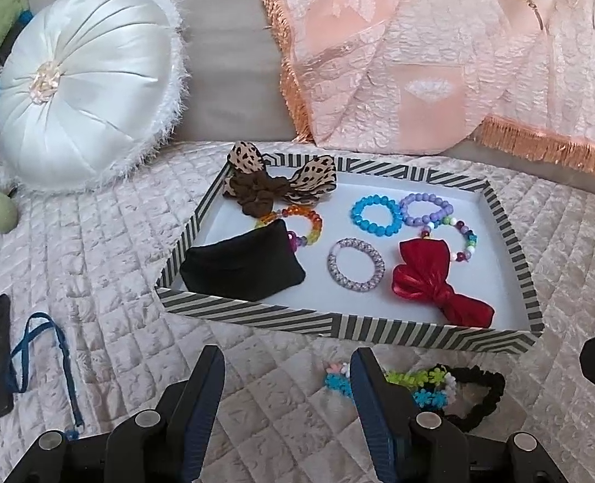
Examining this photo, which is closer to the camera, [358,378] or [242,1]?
[358,378]

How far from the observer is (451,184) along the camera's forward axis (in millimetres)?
393

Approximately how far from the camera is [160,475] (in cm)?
5.7

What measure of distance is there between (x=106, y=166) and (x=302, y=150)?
0.292 m

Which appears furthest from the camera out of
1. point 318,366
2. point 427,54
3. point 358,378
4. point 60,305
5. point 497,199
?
point 427,54

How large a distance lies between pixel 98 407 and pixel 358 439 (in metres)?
0.196

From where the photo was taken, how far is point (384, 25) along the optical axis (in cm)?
40.6

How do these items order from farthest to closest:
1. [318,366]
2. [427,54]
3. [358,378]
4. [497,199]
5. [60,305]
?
[427,54] → [497,199] → [60,305] → [318,366] → [358,378]

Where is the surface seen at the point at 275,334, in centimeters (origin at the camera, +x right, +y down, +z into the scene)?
(-1.7, 7.5, 26.7)

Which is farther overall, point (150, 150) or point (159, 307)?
point (150, 150)

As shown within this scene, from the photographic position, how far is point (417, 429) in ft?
0.226

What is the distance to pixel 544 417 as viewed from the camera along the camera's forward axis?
19.3 centimetres

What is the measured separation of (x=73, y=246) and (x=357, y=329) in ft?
1.125

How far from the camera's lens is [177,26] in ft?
1.394

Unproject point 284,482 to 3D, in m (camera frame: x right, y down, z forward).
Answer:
(-0.007, 0.153, 0.177)

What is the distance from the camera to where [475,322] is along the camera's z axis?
0.254m

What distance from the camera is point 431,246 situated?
0.989 feet

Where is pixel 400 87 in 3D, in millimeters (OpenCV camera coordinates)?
(152, -230, 451)

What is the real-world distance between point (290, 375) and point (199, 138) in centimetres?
48.6

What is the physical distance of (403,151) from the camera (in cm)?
49.1

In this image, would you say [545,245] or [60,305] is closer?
[60,305]

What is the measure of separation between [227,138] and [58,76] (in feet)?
1.047

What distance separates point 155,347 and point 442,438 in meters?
0.250
